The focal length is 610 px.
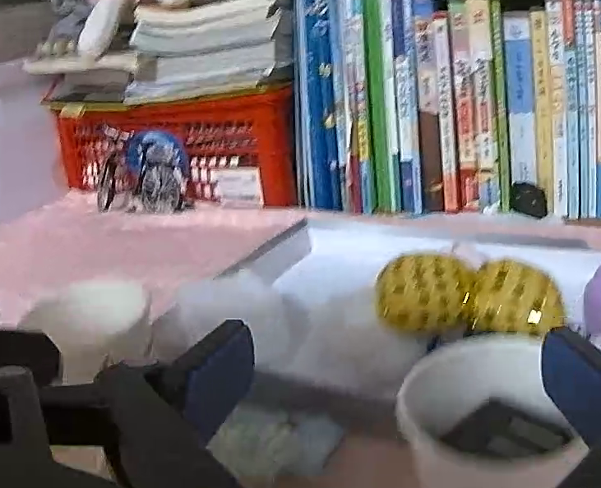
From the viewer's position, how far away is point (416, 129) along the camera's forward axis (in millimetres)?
624

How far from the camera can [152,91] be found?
27.06 inches

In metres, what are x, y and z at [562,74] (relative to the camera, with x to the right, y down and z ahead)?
(0.253, -0.165, 0.542)

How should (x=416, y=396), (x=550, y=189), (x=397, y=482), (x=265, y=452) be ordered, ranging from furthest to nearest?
(x=550, y=189) → (x=265, y=452) → (x=397, y=482) → (x=416, y=396)

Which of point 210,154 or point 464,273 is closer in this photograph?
point 464,273

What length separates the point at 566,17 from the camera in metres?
0.515

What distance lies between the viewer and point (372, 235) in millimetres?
536

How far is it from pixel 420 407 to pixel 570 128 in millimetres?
439

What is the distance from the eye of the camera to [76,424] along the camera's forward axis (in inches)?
3.43

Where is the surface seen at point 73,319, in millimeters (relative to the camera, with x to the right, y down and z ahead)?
(-132, 45, 338)

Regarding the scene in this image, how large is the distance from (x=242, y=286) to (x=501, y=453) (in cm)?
23.4

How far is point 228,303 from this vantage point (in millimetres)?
391

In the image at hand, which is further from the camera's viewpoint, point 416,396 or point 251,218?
point 251,218

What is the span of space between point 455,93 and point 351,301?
0.309 metres

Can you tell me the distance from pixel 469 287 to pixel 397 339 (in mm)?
51

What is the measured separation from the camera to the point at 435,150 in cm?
62.6

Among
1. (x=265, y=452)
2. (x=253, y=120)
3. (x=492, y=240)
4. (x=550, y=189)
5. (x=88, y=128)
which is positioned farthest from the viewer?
(x=88, y=128)

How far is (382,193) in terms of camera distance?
2.188 feet

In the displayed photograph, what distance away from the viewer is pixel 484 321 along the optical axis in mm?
323

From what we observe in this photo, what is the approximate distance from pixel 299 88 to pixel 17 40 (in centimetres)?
43.3

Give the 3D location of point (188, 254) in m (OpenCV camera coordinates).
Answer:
(-0.112, 0.011, 0.606)

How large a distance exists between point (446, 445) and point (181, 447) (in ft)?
0.547

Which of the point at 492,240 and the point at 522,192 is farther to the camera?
the point at 522,192
